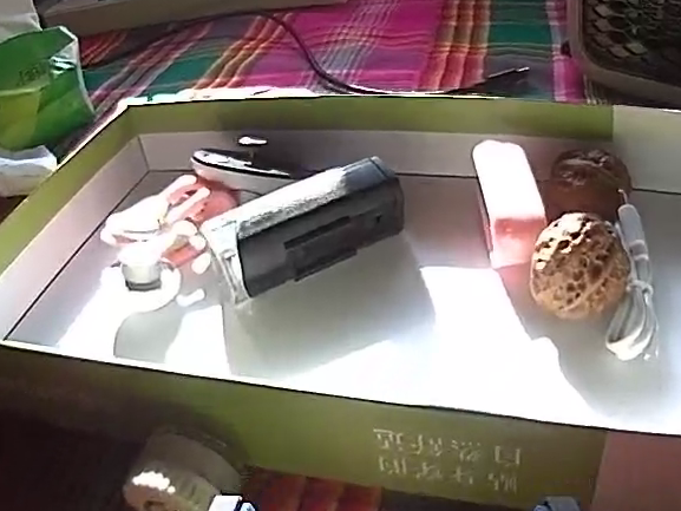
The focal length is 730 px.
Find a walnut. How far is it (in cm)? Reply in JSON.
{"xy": [578, 262], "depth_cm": 19.9}
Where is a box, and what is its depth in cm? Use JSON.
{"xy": [414, 368], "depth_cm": 20.9}
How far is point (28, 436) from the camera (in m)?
0.208
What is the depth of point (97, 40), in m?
0.494
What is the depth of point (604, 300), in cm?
20.5
